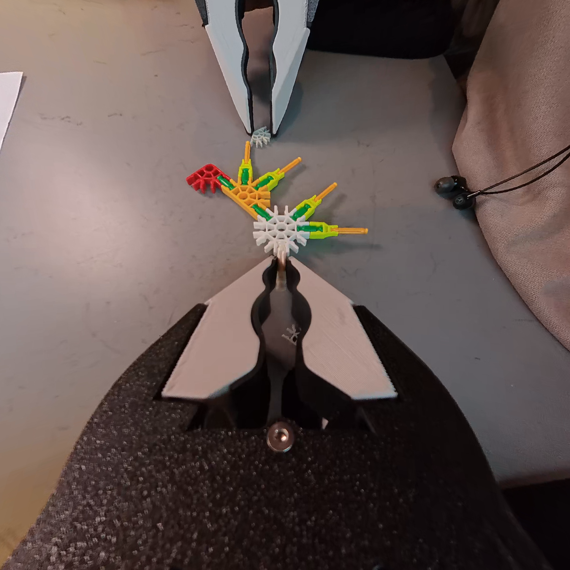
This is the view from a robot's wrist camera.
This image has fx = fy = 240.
**Question:** Estimate depth: the grey table located at x=123, y=246. In centimeters, please.
**Answer:** 16.4

**Question:** Find the distance between the white snowflake connector located at x=280, y=229 and the camera. In centimeters, please.
**Answer:** 16.4

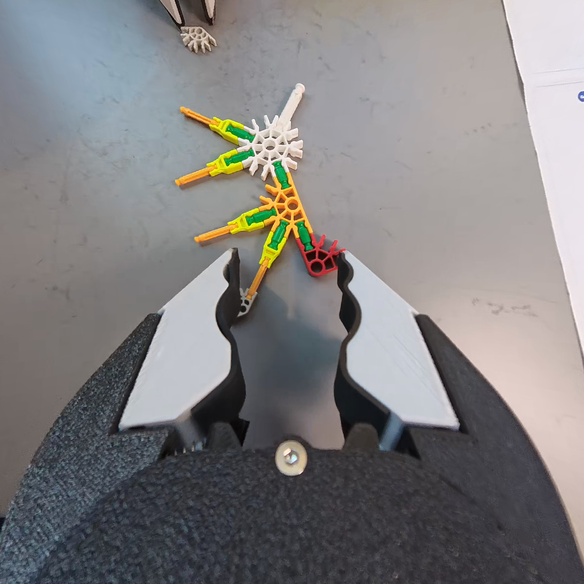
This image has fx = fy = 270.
**Question:** Estimate depth: the white hub located at x=271, y=147. In centimeters, please.
**Answer:** 16.2

**Question:** Find the distance between the red corner connector located at x=321, y=263 and the camera. In centimeters, please.
**Answer:** 15.4

